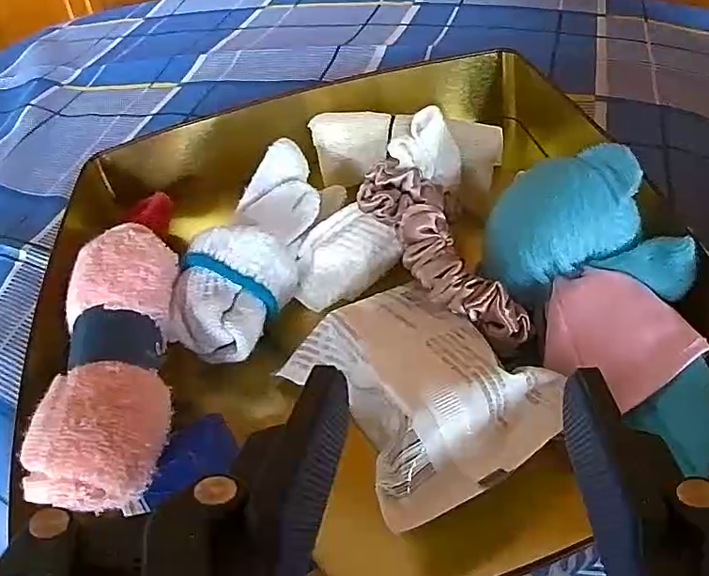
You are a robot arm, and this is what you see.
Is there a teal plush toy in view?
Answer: yes
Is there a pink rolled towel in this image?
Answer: yes
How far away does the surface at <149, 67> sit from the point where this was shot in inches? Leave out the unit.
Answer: 20.0
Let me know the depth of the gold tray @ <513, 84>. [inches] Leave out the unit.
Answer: 12.9
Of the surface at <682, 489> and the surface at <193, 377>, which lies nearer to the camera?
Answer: surface at <682, 489>
